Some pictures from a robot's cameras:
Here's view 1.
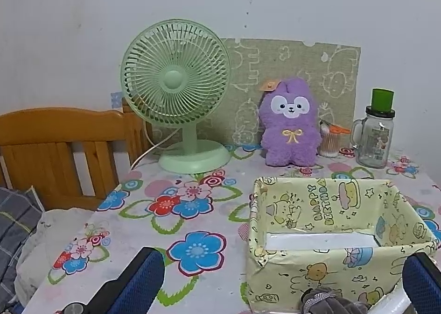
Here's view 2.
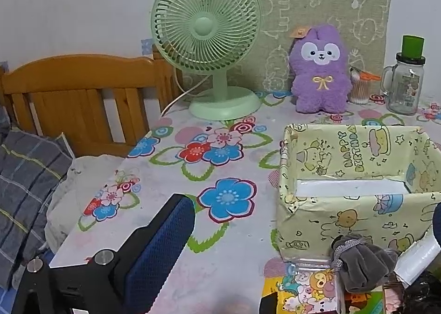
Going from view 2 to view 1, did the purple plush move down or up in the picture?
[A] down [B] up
[A] down
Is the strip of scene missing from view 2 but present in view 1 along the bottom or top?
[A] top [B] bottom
[A] top
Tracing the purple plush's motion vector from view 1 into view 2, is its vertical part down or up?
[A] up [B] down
[A] up
